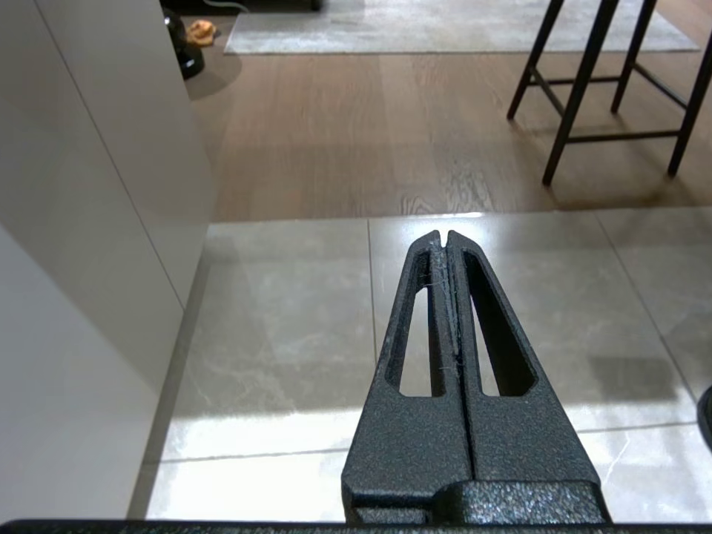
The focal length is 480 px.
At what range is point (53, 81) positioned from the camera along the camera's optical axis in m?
0.571

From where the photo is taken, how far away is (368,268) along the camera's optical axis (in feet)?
3.799

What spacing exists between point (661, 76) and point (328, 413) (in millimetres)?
1892

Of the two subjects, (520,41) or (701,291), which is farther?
(520,41)

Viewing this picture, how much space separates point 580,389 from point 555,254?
0.388 m

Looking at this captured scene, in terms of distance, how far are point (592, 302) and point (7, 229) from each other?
1.047m

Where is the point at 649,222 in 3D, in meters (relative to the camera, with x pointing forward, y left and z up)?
(1.248, -0.798, 0.120)

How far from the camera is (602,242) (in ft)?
3.945

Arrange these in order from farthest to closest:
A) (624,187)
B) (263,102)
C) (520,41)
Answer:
1. (520,41)
2. (263,102)
3. (624,187)

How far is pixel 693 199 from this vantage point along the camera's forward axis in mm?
1316

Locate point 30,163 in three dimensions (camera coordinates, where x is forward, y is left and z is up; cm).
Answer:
(53.3, 33.4, 10.6)

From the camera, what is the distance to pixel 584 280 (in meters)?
1.110

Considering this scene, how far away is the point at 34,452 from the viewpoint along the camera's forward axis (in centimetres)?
51.9

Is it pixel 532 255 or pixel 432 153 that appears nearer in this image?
pixel 532 255

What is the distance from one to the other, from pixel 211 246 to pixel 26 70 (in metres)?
0.722

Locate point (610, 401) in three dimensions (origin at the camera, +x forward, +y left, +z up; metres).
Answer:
(0.889, -0.492, -0.261)

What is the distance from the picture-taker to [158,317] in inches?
32.72

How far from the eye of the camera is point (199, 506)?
31.73 inches

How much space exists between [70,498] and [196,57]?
1.767 metres

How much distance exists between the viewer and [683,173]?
1.413 metres

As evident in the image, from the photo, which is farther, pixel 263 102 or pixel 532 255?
pixel 263 102

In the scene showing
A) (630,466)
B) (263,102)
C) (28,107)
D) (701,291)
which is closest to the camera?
(28,107)

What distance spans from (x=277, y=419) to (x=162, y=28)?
0.731 m
